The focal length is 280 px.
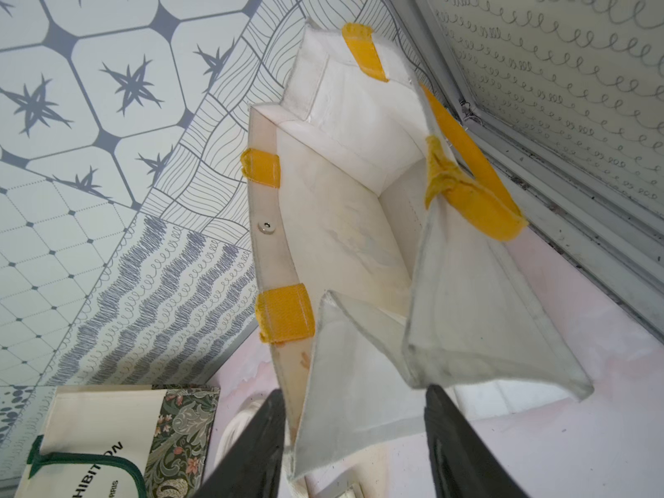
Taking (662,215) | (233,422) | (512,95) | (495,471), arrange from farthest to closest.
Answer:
(233,422) > (512,95) > (662,215) > (495,471)

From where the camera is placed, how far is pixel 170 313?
1.736 feet

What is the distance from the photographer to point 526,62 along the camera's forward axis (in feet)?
0.780

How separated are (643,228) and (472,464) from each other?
346mm

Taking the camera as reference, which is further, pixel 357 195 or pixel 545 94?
pixel 357 195

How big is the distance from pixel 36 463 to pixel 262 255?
51.4 cm

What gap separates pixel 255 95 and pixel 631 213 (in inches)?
16.78

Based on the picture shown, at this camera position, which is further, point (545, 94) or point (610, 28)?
point (545, 94)

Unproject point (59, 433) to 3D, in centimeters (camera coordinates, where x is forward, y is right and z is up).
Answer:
(46.2, -41.2, -26.2)

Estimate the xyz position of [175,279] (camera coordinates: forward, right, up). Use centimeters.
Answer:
(48.0, -25.4, -4.5)

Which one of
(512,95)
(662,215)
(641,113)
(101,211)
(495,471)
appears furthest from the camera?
(101,211)

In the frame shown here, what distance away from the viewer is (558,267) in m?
0.257

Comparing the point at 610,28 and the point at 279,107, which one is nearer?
the point at 610,28

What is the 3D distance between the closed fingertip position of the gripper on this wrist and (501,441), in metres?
0.250

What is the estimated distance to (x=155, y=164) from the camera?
356 mm

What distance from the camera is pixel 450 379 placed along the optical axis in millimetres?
101

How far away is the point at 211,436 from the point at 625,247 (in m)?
0.702

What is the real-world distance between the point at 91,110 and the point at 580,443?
540mm

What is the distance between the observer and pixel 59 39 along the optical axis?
26.5 centimetres

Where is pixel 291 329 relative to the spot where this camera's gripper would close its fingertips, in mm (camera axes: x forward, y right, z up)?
(83, -33, 2)

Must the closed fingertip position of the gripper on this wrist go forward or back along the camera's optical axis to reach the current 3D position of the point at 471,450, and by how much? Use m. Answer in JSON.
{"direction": "back", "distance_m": 0.031}

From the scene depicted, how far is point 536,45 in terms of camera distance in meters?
0.209

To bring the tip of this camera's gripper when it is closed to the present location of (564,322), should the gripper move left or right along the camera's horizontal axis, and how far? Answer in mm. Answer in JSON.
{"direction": "right", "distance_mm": 207}

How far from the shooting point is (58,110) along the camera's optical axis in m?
0.297

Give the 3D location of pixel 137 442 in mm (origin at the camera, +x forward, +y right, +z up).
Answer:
(518, -336, -313)

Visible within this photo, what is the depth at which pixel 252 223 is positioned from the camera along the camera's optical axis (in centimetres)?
23.6

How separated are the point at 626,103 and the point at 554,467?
27.1 centimetres
